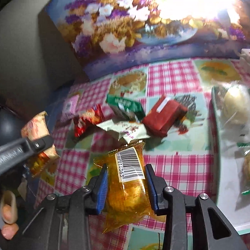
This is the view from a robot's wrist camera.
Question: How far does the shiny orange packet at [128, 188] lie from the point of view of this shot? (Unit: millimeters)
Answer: 91 mm.

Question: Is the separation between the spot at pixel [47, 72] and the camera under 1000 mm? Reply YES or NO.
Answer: YES.

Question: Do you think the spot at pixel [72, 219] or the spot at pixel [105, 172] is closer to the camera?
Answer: The spot at pixel [72, 219].

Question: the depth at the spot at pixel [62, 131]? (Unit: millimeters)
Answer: 367 mm.

